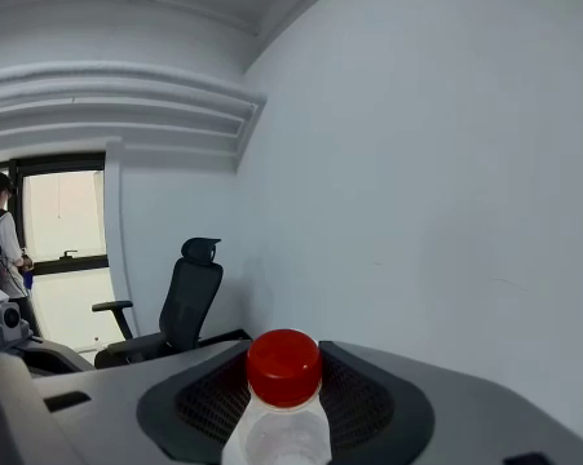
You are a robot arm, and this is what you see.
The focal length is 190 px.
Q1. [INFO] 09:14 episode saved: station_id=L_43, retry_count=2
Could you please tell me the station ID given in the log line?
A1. The station ID in the log line is L_43.

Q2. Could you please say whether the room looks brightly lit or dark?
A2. The room looks fairly well lit, with light coming through the window.

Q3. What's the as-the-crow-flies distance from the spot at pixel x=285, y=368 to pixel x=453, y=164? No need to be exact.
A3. 69 cm

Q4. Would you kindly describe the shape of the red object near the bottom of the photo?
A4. The red object looks rounded.

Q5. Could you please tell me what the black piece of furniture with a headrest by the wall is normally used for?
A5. It is an office chair, which is normally used for sitting on.

